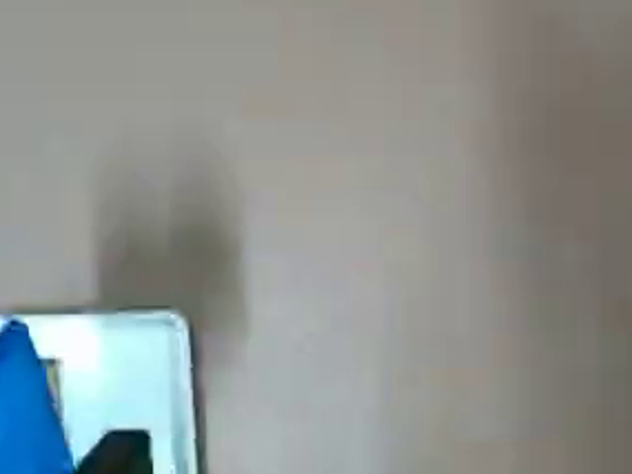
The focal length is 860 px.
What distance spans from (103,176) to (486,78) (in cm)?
20.6

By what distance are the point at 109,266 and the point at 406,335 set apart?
15.9 centimetres

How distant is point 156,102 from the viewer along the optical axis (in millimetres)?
461

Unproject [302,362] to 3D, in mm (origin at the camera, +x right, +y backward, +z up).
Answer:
(-5, -460, -64)

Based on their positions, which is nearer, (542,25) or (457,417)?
(542,25)

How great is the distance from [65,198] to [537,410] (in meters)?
0.270

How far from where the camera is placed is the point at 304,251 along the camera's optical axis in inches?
17.89

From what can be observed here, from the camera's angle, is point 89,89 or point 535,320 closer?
point 535,320

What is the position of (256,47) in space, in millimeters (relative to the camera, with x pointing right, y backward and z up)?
(-30, -448, 98)

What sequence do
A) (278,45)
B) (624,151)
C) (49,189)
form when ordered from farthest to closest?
1. (49,189)
2. (278,45)
3. (624,151)

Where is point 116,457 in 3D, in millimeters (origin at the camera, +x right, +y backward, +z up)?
(-29, -139, -33)

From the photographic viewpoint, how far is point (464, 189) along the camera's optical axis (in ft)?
1.430

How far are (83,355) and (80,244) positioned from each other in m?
0.057

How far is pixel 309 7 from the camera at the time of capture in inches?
17.37

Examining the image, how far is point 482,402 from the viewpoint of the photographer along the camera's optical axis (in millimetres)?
445

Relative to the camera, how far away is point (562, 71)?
421 mm

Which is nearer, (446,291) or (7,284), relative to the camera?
(446,291)

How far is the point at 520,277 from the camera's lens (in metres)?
0.435

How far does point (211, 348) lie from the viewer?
468 millimetres

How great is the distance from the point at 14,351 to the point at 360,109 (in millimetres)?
199

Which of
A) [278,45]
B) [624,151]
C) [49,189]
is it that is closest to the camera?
[624,151]

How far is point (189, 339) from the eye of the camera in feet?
1.537

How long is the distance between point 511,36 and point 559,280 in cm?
12.8
